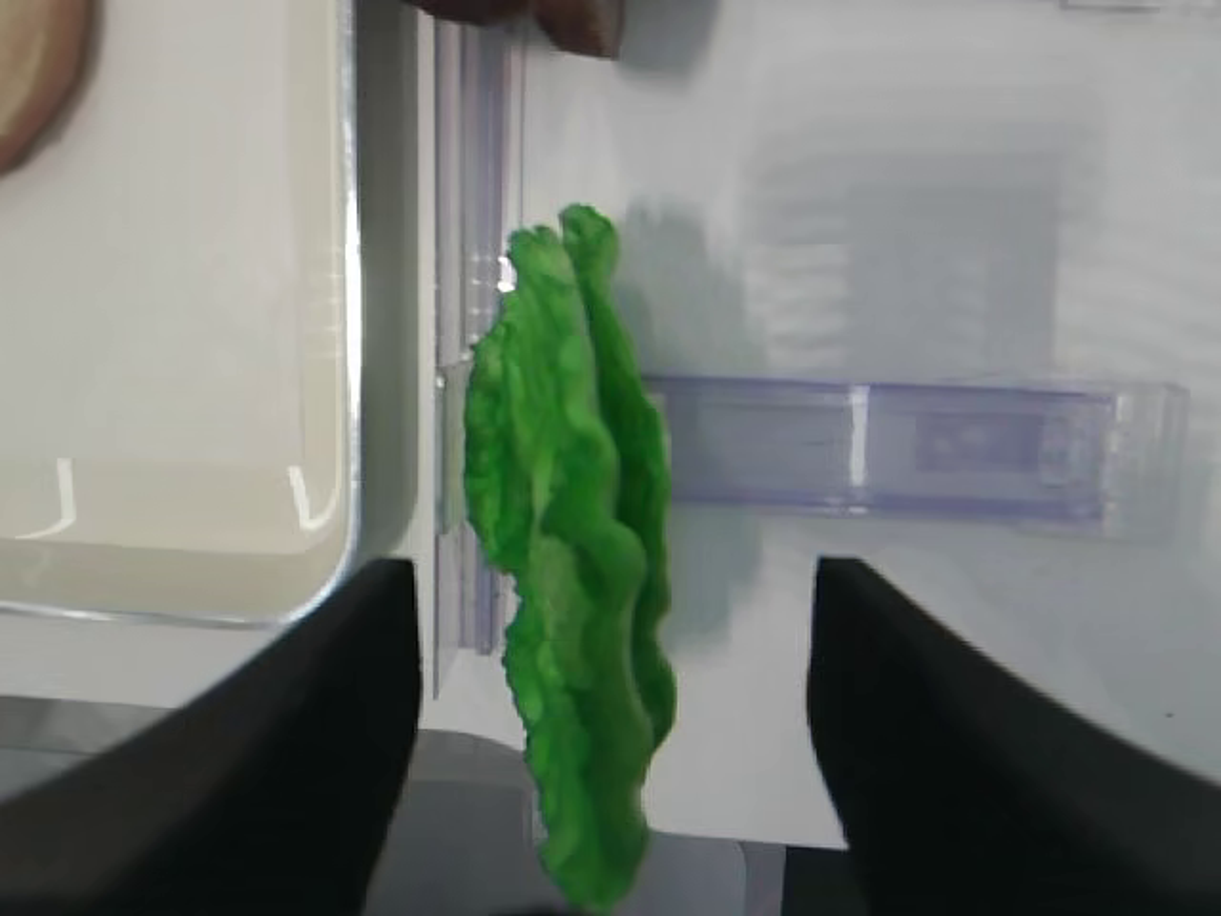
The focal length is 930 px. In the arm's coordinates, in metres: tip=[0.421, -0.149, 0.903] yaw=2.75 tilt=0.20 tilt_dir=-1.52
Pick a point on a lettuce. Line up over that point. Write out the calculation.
Lettuce: pixel (573, 630)
Spot straight below the gripper: (628, 538)
Gap right in the image ≈ -0.009 m
Gap up in the image ≈ -0.013 m
Image right, in the arm's axes = (cos(yaw), sin(yaw)) = (cos(2.75), sin(2.75)) = (-0.924, 0.382)
Image up, in the arm's axes = (-sin(yaw), cos(yaw)) = (-0.382, -0.924)
Move = gap right × image right + gap up × image up = -0.009 × (-0.924, 0.382) + (-0.013) × (-0.382, -0.924) = (0.013, 0.009) m
Goal = tip + move = (0.421, -0.149) + (0.013, 0.009) = (0.434, -0.140) m
Distance to move = √(0.013² + 0.009²) = 0.016 m
Already lined up (within 0.02 m)? 0.016 < 0.02, so yes
